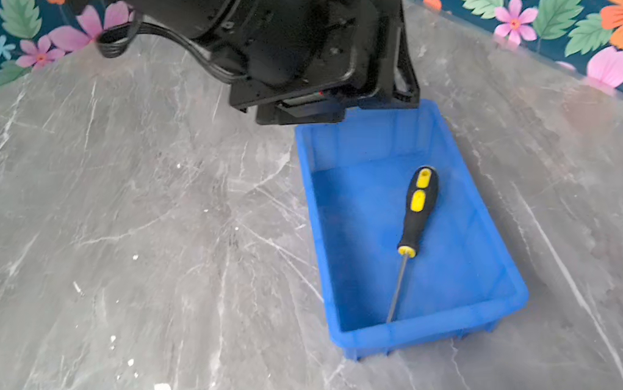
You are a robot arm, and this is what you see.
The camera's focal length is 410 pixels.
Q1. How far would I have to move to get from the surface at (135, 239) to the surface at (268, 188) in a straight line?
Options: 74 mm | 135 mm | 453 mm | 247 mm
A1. 135 mm

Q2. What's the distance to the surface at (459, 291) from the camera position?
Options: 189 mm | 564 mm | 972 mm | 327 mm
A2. 327 mm

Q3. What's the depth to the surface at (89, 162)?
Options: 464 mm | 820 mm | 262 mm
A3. 464 mm

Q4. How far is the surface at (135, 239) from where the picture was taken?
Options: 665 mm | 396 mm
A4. 396 mm

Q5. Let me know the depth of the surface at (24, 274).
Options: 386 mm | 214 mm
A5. 386 mm

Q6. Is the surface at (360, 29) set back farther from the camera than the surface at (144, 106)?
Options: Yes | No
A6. No

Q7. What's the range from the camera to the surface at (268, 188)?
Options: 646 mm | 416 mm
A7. 416 mm

